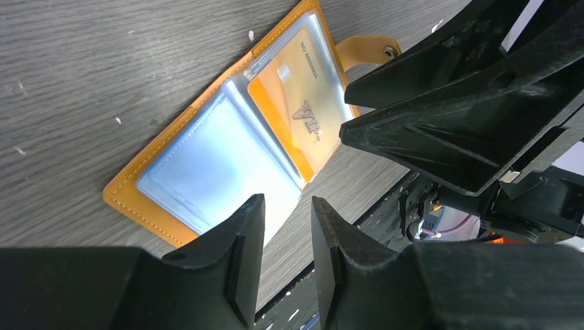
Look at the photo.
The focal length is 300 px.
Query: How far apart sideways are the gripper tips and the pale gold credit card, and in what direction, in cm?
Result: About 0.3 cm right.
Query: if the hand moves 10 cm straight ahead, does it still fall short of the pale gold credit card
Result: no
